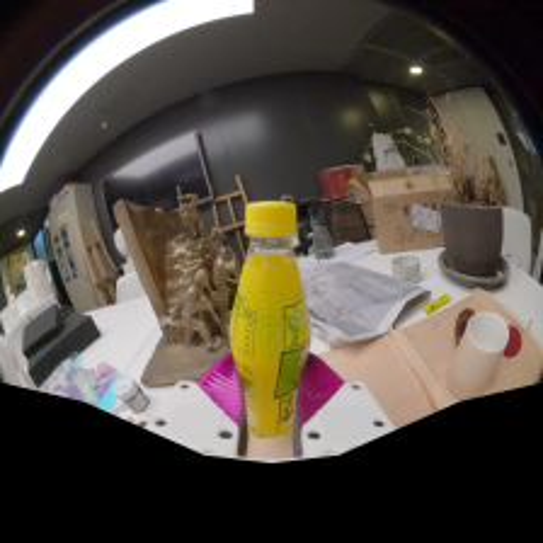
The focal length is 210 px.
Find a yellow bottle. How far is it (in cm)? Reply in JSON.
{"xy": [270, 335], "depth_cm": 10.5}
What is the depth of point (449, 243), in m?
0.40
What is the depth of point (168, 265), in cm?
50.3
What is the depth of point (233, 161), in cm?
213.1
